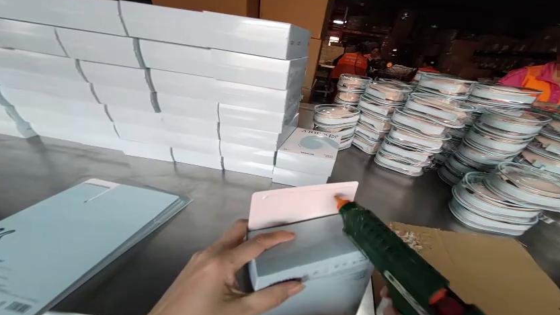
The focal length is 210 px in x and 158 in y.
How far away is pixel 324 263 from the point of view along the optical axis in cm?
22.8

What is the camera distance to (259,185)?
24.91 inches

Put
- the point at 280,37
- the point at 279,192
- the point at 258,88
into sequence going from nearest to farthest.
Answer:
the point at 279,192 → the point at 280,37 → the point at 258,88

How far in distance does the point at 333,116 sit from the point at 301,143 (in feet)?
0.695

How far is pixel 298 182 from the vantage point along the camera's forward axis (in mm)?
566

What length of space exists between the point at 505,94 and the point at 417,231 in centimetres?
55.8

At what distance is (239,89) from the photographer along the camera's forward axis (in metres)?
0.408

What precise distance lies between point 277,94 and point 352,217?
301mm

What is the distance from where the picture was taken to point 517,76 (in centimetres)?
86.6

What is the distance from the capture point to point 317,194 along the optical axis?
0.265 metres

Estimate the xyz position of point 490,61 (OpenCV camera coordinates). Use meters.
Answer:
(4.649, -2.779, 3.612)

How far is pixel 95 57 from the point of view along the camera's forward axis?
1.461 feet

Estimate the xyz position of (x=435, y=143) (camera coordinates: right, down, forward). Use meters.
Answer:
(0.427, -0.048, 0.523)

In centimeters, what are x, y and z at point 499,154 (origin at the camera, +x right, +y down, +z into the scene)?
(55.6, -0.3, 45.6)

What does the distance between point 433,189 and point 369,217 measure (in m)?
0.600

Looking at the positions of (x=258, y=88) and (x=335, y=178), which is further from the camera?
(x=335, y=178)

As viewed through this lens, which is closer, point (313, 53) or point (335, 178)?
point (335, 178)

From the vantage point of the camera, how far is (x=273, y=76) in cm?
35.7

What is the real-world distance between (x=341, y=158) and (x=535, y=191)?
553 mm

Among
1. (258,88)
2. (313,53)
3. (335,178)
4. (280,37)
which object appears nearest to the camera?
(280,37)

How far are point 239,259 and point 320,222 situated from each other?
97 mm

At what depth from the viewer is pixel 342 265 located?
23.6 centimetres

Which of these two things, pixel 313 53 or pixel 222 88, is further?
pixel 313 53
